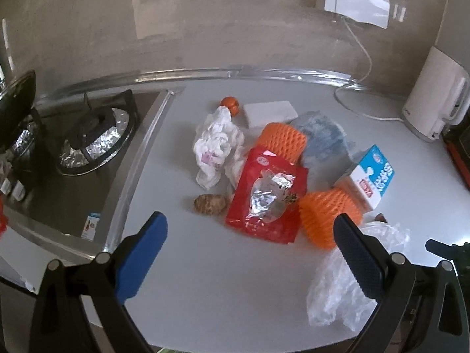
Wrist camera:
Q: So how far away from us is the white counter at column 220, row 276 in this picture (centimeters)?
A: 20.8 centimeters from the camera.
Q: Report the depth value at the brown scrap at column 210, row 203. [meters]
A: The camera is 0.248 meters from the brown scrap at column 210, row 203.
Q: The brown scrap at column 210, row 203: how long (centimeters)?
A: Roughly 4.4 centimeters.
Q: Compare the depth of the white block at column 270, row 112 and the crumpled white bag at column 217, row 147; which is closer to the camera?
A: Should be the crumpled white bag.
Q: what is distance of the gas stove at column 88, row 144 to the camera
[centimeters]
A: 29.2 centimeters or so.
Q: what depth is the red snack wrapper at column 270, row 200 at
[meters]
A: 0.263 meters, roughly.
